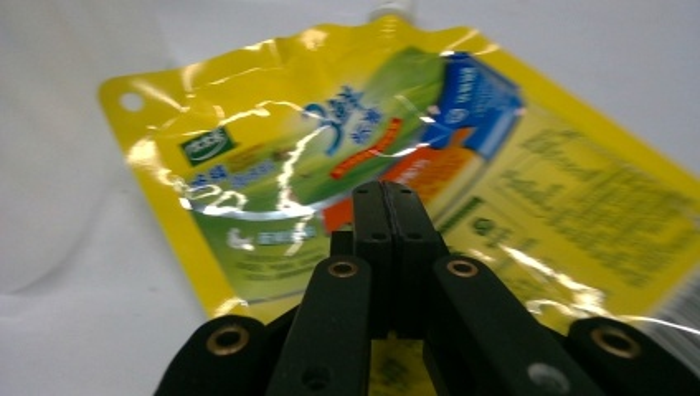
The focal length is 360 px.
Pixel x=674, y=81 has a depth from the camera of 16.8 centimetres.
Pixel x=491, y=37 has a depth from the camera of 18.4 centimetres.
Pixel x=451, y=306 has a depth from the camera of 6.3 centimetres.
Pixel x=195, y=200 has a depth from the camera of 11.5 centimetres.
